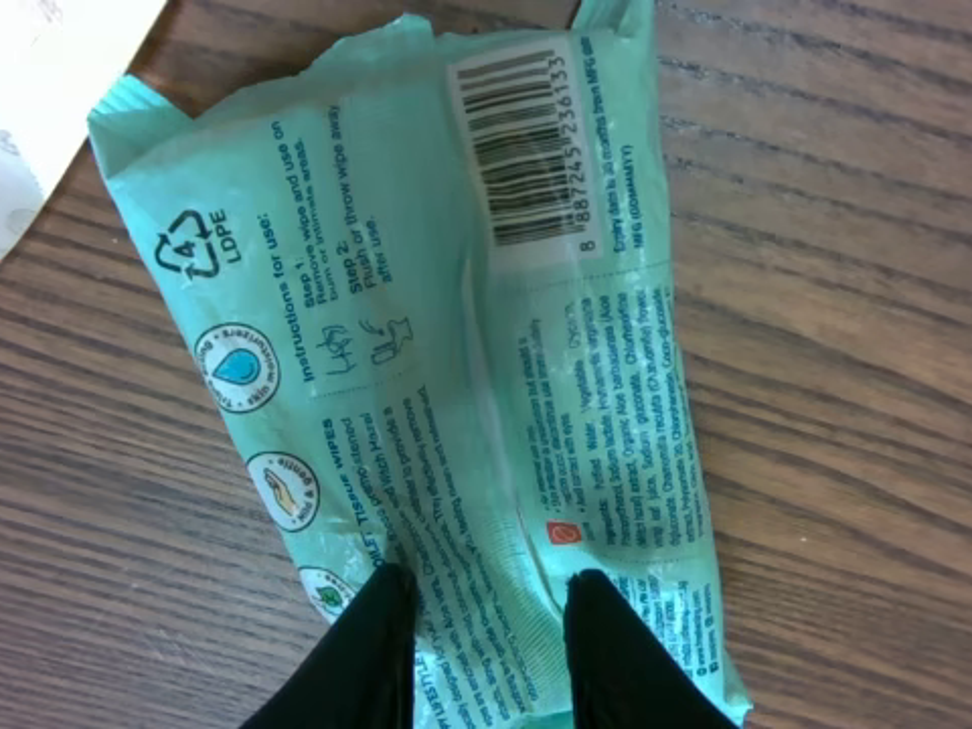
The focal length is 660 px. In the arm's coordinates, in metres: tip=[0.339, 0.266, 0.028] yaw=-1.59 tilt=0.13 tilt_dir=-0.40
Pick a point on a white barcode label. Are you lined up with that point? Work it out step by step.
White barcode label: at (513, 84)
Going straight down, the gripper lands at: (508, 592)
Gap right in the image ≈ 0.001 m
Gap up in the image ≈ 0.070 m
Image right, in the arm's axes = (cos(yaw), sin(yaw)) = (cos(-1.59), sin(-1.59)) = (-0.019, -1.000)
Image up, in the arm's axes = (-sin(yaw), cos(yaw)) = (1.000, -0.019)
Move = gap right · image right + gap up · image up = 0.001 · (-0.019, -1.000) + 0.070 · (1.000, -0.019) = (0.070, -0.002) m
Target = tip + move = (0.339, 0.266) + (0.070, -0.002) = (0.409, 0.264) m
Length of the move = √(0.070² + (-0.002)²) = 0.070 m
Lined up (within 0.02 m)? 0.070 ≥ 0.02, so no
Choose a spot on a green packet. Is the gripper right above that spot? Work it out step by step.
Green packet: at (397, 219)
Going straight down, the gripper lands at: (508, 592)
Gap right in the image ≈ -0.014 m
Gap up in the image ≈ 0.053 m
Image right, in the arm's axes = (cos(yaw), sin(yaw)) = (cos(-1.59), sin(-1.59)) = (-0.019, -1.000)
Image up, in the arm's axes = (-sin(yaw), cos(yaw)) = (1.000, -0.019)
Move = gap right · image right + gap up · image up = -0.014 · (-0.019, -1.000) + 0.053 · (1.000, -0.019) = (0.053, 0.013) m
Target = tip + move = (0.339, 0.266) + (0.053, 0.013) = (0.392, 0.279) m
Length of the move = √(0.053² + 0.013²) = 0.055 m
Lined up (within 0.02 m)? 0.055 ≥ 0.02, so no
